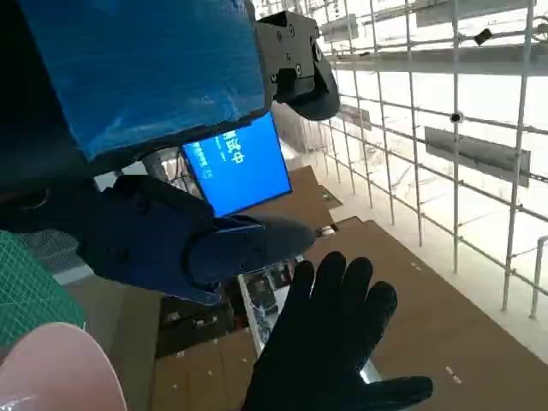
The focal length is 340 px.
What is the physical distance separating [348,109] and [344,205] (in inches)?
51.94

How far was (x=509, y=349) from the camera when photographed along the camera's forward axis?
2.197 meters

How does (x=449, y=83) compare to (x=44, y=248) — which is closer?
(x=44, y=248)

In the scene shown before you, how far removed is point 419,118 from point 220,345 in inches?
113.83

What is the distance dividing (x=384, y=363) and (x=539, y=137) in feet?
6.219

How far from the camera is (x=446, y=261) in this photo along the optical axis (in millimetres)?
3257

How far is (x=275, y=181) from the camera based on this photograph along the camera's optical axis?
1393mm

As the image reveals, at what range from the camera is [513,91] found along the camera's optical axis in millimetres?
2380

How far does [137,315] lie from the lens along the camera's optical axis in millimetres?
2697

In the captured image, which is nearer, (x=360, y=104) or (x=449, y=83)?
(x=449, y=83)

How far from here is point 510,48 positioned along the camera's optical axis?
224.1cm

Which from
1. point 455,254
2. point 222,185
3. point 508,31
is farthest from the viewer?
point 455,254

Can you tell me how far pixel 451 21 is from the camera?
259.9 centimetres

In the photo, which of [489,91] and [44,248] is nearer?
[44,248]

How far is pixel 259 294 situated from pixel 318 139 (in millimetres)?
2848

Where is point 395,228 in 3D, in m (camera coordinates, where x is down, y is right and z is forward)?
(0.240, 1.432, 3.931)

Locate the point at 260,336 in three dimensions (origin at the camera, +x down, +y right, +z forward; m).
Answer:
(1.140, -0.109, 2.976)

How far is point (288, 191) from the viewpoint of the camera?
56.34 inches

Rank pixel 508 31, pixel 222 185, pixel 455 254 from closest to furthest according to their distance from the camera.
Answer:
1. pixel 222 185
2. pixel 508 31
3. pixel 455 254

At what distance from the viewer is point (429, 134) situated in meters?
3.317

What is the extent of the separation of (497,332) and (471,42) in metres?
2.132

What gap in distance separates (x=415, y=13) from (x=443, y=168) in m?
1.437

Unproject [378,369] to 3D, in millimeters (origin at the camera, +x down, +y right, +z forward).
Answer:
(1076, 704, 2218)
